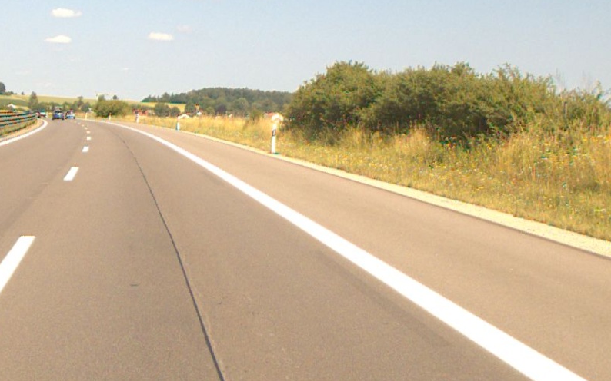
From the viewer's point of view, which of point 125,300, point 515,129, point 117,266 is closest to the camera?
point 125,300

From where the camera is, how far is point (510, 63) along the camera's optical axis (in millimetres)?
34443

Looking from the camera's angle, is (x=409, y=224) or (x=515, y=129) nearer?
(x=409, y=224)

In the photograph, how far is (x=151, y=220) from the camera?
17202mm

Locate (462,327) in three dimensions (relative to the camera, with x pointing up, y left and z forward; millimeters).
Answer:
(-927, -1106, 9168)

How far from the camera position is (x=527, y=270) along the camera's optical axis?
12.7 meters

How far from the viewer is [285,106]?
67.5 meters

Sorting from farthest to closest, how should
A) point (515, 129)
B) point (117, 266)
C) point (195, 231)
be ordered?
point (515, 129) > point (195, 231) > point (117, 266)

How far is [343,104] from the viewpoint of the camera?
49394mm

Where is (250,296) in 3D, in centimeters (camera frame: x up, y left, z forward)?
(-83, 46, 1032)

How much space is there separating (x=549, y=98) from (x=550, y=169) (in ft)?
20.1

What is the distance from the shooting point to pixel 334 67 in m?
54.7

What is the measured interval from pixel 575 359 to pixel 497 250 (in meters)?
6.26

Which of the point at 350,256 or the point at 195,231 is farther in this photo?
the point at 195,231

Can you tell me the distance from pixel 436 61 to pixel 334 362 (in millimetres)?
34215

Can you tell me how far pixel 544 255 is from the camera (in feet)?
46.1

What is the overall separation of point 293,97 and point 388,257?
170ft

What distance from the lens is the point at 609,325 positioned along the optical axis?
951 cm

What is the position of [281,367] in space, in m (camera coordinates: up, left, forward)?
(-1.01, 0.15, 7.59)

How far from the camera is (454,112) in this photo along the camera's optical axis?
124ft

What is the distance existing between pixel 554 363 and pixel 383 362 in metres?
1.06

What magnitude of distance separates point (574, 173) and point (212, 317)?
16.8 metres

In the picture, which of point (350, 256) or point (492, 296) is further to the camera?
point (350, 256)
